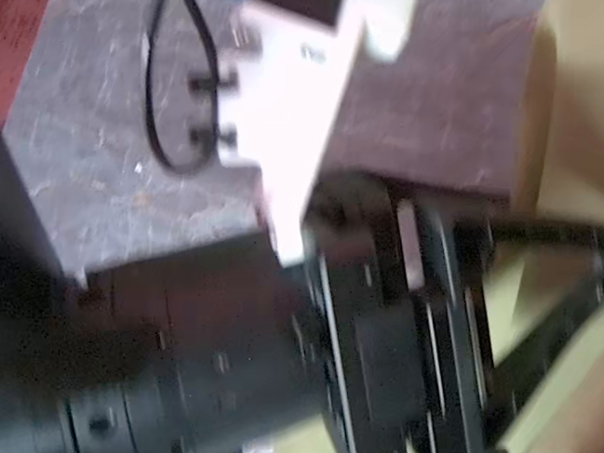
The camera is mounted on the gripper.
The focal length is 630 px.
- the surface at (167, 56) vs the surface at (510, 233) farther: The surface at (167, 56).
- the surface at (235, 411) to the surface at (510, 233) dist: 8 centimetres.
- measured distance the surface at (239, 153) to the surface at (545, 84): 13 centimetres.
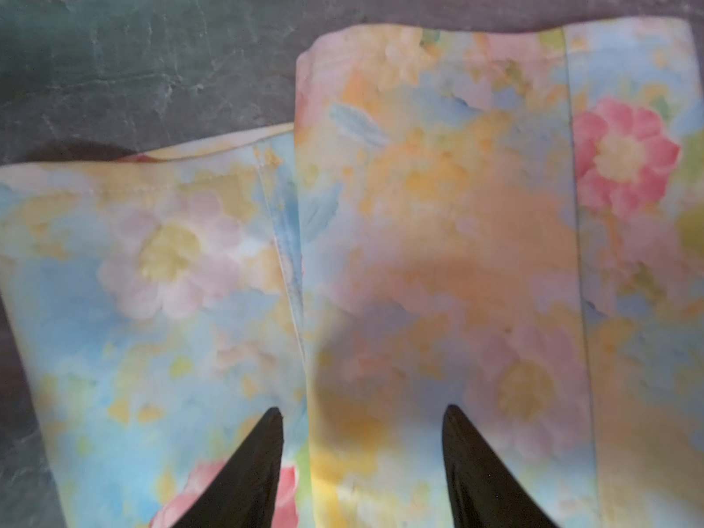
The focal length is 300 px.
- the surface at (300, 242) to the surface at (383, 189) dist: 4 centimetres.
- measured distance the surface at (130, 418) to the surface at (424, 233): 13 centimetres.
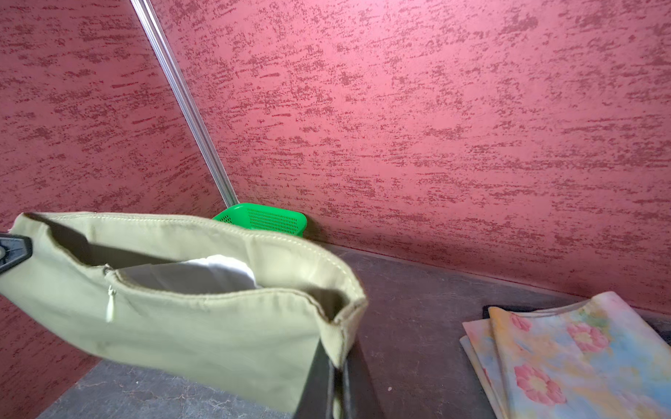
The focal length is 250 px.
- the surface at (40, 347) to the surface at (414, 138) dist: 93 centimetres.
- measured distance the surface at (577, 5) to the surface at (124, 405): 98 centimetres.
